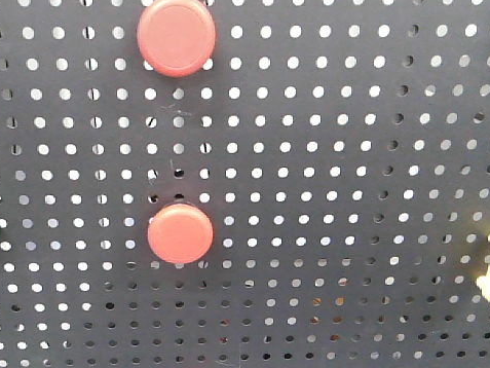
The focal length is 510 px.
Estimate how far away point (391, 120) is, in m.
0.297
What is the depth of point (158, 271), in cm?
33.6
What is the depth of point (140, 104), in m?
0.286
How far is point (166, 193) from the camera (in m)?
0.311
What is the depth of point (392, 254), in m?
0.336
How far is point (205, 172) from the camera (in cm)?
30.4
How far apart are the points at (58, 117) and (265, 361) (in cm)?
22.2
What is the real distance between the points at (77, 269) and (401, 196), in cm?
21.2
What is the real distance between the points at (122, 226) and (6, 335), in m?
0.118
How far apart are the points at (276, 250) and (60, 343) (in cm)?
16.5
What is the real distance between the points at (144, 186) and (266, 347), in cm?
15.0
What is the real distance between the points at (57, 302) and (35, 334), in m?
0.032
